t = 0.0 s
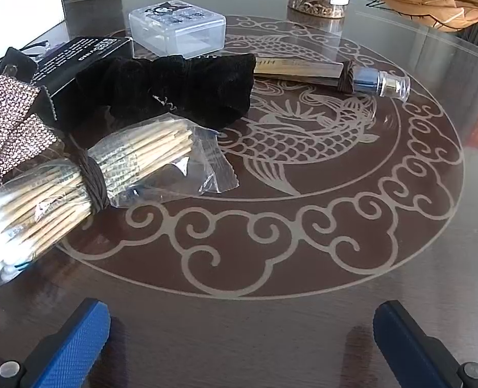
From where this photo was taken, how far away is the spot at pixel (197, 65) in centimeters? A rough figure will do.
16 cm.
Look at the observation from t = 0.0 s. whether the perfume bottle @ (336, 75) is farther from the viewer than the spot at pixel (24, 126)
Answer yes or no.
Yes.
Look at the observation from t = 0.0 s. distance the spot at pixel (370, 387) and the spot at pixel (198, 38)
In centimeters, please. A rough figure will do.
26 cm.
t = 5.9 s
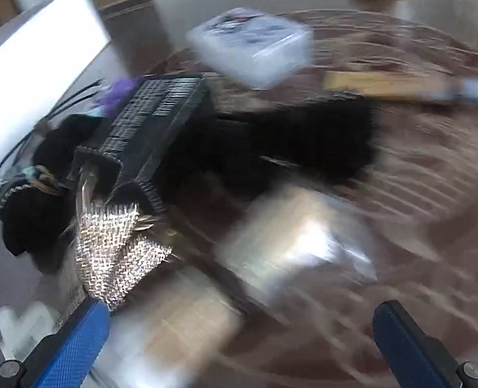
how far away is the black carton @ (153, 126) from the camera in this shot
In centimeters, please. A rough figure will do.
17 cm.
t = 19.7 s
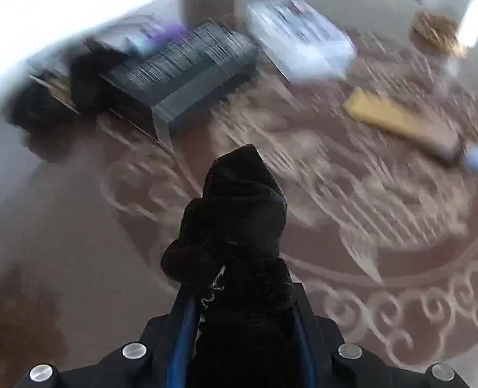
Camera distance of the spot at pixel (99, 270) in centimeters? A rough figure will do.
15 cm.
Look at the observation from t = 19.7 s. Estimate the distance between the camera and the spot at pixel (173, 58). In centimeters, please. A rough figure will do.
19 cm.
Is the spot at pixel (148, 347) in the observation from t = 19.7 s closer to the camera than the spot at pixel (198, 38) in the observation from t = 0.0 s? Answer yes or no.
Yes.
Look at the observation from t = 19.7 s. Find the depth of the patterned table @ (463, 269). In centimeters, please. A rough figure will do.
15 cm.
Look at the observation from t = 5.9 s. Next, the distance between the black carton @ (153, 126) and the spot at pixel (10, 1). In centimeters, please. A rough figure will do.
432 cm.
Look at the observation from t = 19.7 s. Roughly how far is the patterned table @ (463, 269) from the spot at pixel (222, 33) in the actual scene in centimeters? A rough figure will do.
22 cm.
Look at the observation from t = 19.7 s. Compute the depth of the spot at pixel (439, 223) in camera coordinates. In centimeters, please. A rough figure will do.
16 cm.
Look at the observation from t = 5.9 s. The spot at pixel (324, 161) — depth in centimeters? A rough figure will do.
14 cm.
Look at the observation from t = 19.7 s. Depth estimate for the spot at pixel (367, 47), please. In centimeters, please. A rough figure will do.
27 cm.
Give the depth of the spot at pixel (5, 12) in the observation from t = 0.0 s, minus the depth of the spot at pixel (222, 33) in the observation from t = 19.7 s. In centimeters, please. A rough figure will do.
4 cm.
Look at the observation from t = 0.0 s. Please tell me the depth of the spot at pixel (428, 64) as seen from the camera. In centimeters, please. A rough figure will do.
29 cm.
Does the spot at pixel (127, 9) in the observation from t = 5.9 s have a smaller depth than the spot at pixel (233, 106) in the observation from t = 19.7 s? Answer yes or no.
No.
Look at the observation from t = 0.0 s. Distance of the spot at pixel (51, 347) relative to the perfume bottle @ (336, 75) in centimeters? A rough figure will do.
23 cm.
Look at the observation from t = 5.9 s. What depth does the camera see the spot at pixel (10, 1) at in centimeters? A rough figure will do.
253 cm.
